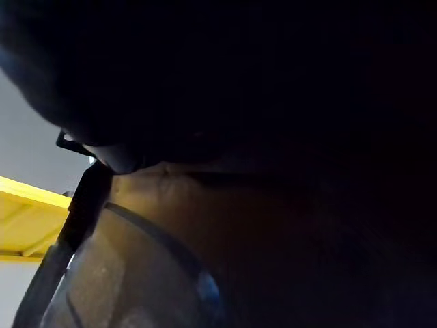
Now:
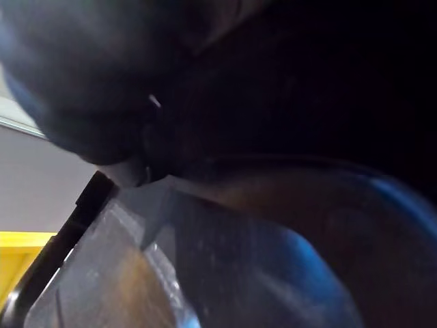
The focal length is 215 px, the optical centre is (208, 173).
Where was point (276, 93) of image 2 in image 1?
[204, 168]
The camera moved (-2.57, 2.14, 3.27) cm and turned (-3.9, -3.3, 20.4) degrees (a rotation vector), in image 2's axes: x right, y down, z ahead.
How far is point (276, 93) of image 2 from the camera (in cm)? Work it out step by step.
Same point in image 1: (204, 168)
Lens distortion: small
With the camera's turn undone = (204, 168) rotated by (3.9, 3.3, -20.4) degrees = (212, 153)
Shift in x = 212 - 276 = -64 px
Pixels from centre = 212 - 208 = 4 px
Depth = (focal length × move right - pixels from centre × move ahead) / shift = (215 × (-2.57) - 4 × 3.27) / (-64) = (-552.55 - 13.08) / (-64) = -565.63 / (-64) = 8.8 cm
